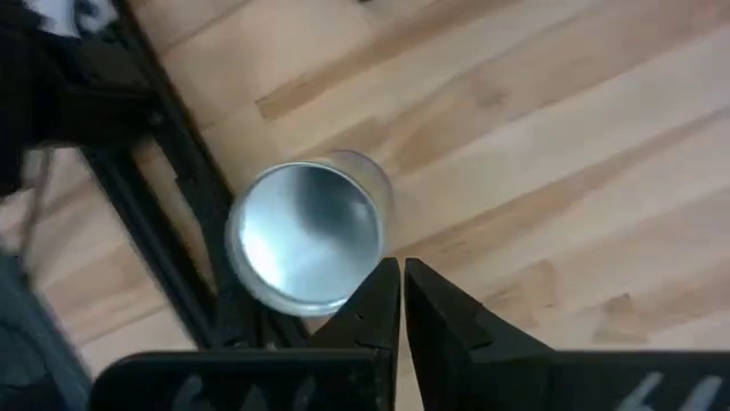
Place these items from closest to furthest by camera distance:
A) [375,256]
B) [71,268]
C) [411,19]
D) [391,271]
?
[391,271], [375,256], [411,19], [71,268]

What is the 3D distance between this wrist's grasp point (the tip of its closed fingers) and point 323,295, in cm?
7.6

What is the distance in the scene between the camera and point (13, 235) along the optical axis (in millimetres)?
297

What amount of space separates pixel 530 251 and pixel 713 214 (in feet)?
0.396

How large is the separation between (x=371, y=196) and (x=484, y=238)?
13.1cm

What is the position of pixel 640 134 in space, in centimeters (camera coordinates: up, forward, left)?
(4.9, 23.9, -17.8)

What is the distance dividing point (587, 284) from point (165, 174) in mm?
318

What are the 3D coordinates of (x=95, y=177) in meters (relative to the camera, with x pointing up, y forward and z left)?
(0.022, 0.258, 0.192)

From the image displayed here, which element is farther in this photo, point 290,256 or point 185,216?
point 185,216

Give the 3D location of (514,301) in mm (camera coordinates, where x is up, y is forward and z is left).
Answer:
(-69, 273, -109)

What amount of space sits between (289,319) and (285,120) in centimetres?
14.1

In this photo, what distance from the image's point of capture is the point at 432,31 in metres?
0.236

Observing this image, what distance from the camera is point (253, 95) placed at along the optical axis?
0.254m

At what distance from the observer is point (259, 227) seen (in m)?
0.173

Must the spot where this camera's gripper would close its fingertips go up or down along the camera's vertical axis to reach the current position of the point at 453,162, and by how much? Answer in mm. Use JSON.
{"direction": "up", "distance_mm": 51}

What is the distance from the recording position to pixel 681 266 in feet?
0.842

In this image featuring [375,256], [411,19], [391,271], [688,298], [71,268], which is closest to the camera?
[391,271]

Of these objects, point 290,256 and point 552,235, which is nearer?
point 290,256

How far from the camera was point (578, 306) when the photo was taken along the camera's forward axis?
270 millimetres

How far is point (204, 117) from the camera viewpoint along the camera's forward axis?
0.260m

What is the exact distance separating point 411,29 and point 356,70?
43mm

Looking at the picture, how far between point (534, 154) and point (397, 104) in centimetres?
9.8

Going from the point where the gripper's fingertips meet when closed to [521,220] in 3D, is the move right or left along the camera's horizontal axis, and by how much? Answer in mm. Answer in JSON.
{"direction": "right", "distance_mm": 98}

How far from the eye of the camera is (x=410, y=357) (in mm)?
291

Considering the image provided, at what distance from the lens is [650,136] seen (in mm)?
239

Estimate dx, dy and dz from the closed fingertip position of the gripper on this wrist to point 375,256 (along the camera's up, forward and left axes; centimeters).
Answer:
(-0.2, 5.8, 0.7)
